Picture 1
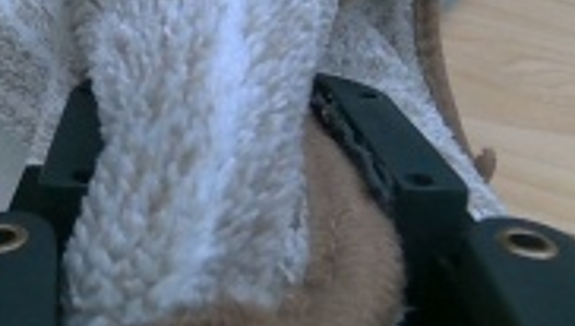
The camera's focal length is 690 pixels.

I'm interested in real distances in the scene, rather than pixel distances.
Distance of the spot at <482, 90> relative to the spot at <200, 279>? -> 20.4 centimeters
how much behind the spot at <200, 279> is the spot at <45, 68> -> 4.8 centimeters
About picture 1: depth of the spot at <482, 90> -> 25.6 centimeters
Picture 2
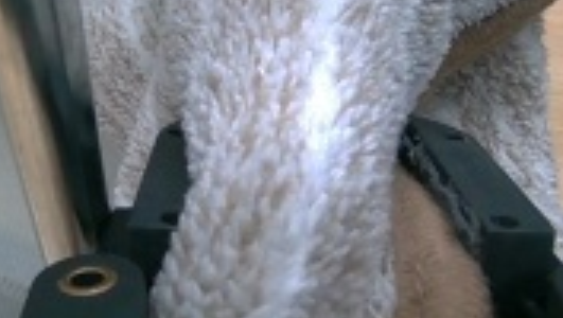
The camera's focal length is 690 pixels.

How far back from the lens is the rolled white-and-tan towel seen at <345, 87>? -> 8.1 centimeters
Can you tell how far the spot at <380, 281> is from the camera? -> 7.7 centimeters
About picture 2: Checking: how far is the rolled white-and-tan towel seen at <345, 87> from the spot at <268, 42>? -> 1.1 centimeters
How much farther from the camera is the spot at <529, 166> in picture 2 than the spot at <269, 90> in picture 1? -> 6.4 centimeters
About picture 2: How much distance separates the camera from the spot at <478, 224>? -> 8.2 centimeters
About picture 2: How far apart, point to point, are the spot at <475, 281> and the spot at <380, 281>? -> 1.2 centimeters
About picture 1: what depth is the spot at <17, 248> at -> 6.8 centimeters
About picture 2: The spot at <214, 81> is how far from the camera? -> 8.4 centimeters
